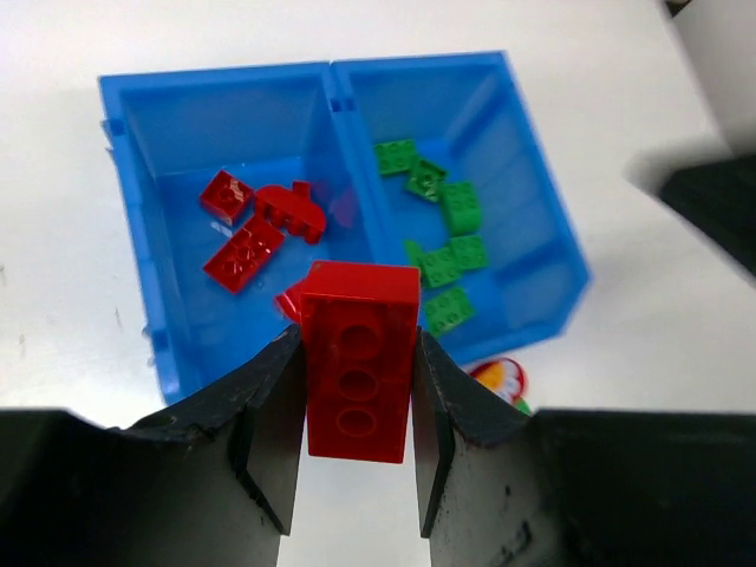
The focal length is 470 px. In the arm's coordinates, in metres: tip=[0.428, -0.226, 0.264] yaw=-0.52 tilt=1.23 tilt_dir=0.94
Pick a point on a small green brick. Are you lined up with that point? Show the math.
Small green brick: at (468, 248)
Where the gripper would land, going straight down: (359, 339)
Offset right in the image ~ 0.156 m
Offset up in the image ~ 0.140 m
Image right, in the arm's axes = (cos(yaw), sin(yaw)) = (cos(-0.52), sin(-0.52)) = (0.868, -0.497)
Image up, in the arm's axes = (-sin(yaw), cos(yaw)) = (0.497, 0.868)
Move = offset right * image right + offset up * image up = 0.156 * (0.868, -0.497) + 0.140 * (0.497, 0.868) = (0.205, 0.044) m
Goal = tip + move = (0.428, -0.226) + (0.205, 0.044) = (0.633, -0.182) m
Distance to move = sqrt(0.205**2 + 0.044**2) = 0.210 m
Lined up (within 0.02 m)? 0.210 >= 0.02, so no
